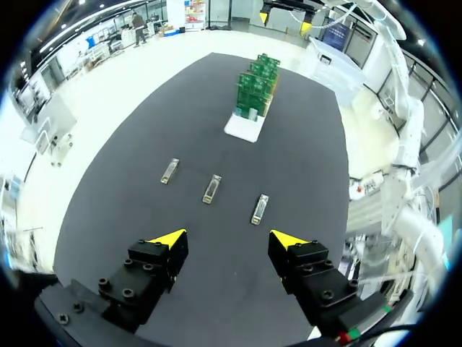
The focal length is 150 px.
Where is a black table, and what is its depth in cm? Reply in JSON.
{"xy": [145, 217], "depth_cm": 25.4}
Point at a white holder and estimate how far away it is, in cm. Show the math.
Location: (245, 129)
Edge pixels: (229, 119), (260, 130)
Apparent size = sqrt((260 - 229)^2 + (130 - 119)^2) = 33 px
True size: about 8.3 cm
Depth = focal length * true size / apparent size = 150 * 8.3 / 33 = 37.7 cm
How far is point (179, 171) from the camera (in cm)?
30.5
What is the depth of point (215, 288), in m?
0.210
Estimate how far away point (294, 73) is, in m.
0.586
